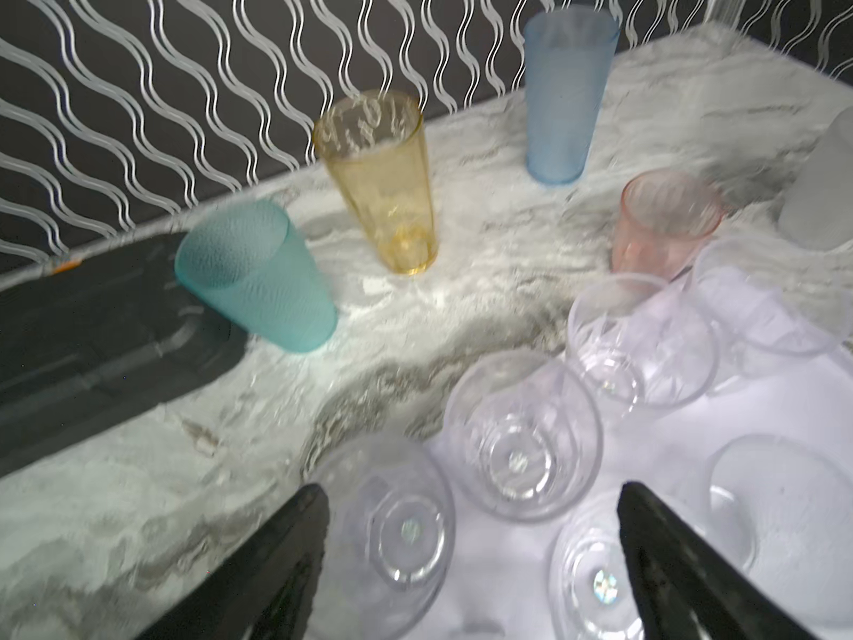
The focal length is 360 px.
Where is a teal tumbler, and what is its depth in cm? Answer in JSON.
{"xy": [221, 256], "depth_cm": 27.5}
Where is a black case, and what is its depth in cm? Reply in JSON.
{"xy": [96, 341], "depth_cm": 27.3}
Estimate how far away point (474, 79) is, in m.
0.535
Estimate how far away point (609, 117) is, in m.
0.473
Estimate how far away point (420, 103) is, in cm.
52.8
